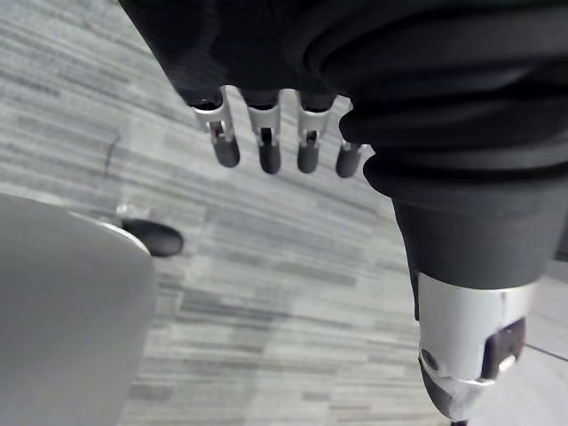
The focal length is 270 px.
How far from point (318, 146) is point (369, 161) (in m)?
0.094

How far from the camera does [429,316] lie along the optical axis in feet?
0.231

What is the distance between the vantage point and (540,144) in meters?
0.035

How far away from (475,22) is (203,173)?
0.601 meters

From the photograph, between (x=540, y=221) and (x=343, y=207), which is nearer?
(x=540, y=221)

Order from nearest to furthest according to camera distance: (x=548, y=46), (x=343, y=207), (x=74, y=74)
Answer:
1. (x=548, y=46)
2. (x=74, y=74)
3. (x=343, y=207)

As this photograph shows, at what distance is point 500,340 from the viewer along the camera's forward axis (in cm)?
6.4

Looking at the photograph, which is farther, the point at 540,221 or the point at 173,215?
the point at 173,215

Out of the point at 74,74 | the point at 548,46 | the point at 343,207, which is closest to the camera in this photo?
the point at 548,46

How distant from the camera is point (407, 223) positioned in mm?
61

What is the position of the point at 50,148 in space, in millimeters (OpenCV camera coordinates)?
(-434, -129, 473)

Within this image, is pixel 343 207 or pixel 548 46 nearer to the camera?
pixel 548 46

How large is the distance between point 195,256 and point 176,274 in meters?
0.054

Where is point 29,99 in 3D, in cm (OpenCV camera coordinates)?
(-45.7, -20.9, 45.5)

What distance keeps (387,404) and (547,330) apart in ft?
1.760

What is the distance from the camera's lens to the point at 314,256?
72.3cm

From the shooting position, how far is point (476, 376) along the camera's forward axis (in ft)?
0.236

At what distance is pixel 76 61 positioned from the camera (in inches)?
18.87

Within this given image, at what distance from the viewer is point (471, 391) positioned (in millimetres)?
72

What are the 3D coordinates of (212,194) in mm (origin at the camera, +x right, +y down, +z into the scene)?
(-181, -58, 596)

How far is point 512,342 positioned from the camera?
0.213 feet

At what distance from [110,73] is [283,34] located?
0.616 metres

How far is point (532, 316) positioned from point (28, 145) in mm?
1335
